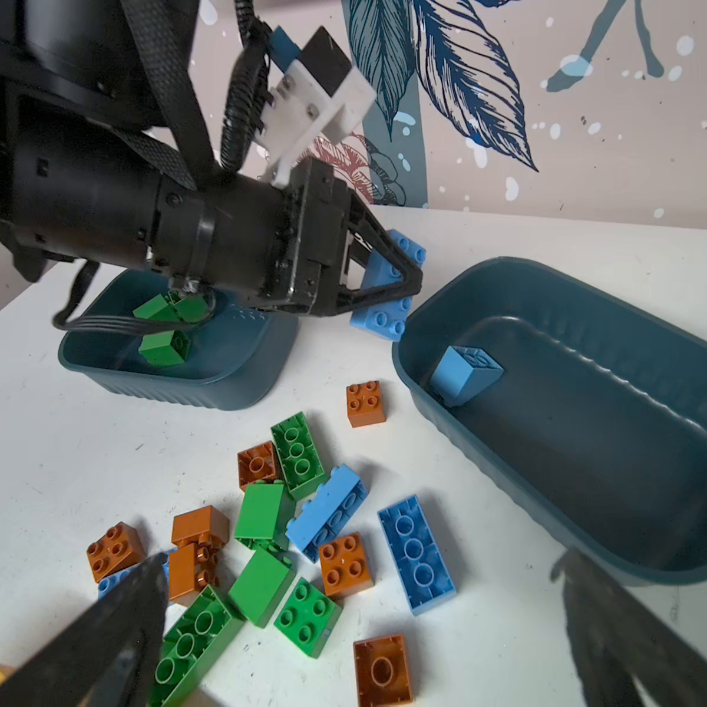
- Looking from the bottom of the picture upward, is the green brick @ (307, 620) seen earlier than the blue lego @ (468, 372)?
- yes
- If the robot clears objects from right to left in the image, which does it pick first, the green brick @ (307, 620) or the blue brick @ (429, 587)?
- the blue brick
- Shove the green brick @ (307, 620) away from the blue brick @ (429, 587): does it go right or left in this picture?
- left
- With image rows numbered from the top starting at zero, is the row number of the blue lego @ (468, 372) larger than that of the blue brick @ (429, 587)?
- no
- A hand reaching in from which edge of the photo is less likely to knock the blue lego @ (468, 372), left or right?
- left
